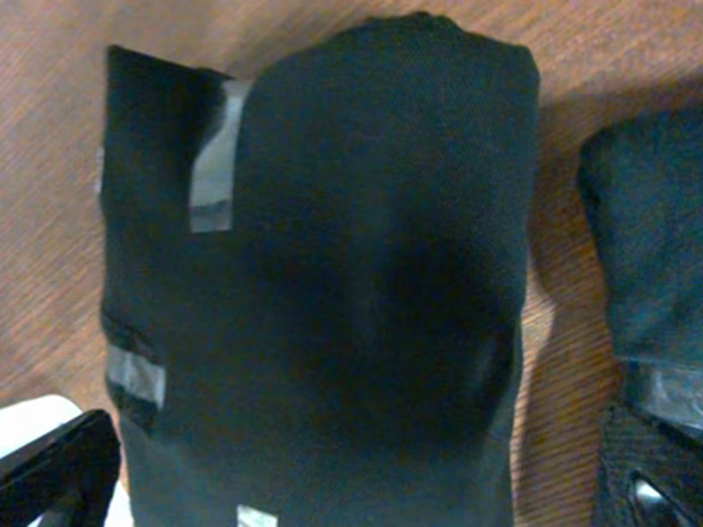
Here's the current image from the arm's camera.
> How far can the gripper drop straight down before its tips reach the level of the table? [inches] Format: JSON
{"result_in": 3.0}
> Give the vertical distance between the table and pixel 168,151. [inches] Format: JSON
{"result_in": 1.9}
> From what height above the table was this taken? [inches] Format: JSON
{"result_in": 6.4}
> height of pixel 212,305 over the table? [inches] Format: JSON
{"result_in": 2.0}
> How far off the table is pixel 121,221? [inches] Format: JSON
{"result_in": 1.9}
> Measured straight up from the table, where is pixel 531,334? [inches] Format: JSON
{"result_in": 0.0}
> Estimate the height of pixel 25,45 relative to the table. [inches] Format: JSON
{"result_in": 0.0}
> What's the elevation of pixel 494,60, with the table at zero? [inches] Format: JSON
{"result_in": 1.7}
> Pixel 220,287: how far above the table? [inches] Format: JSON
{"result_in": 2.0}
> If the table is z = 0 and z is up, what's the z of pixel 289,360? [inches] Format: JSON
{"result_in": 2.0}
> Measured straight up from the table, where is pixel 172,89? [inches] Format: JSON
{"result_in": 1.8}
